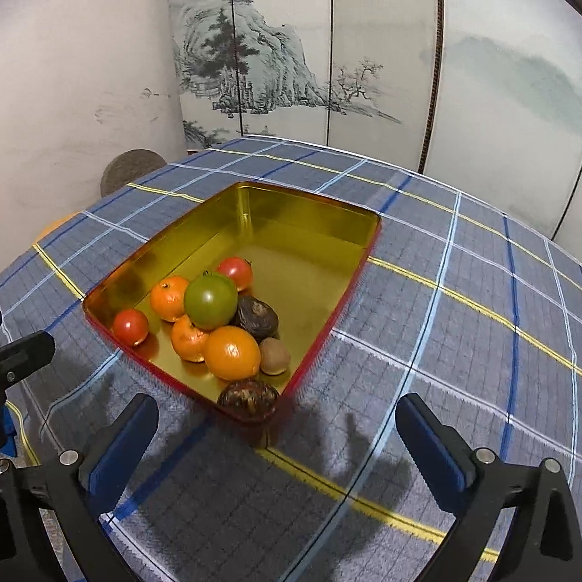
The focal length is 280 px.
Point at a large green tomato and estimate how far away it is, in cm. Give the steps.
Pixel: (210, 298)
Edges: (210, 272), (210, 329)
Span in the image = 329 − 272 = 57 px
True span ≈ 3.8 cm
Distance = focal length × true span / span in the image = 280 × 3.8 / 57 = 18.7 cm
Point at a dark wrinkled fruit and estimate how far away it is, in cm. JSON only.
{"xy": [256, 317], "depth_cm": 20.3}
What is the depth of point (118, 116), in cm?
113.7
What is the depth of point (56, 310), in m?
0.250
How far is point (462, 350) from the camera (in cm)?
21.0
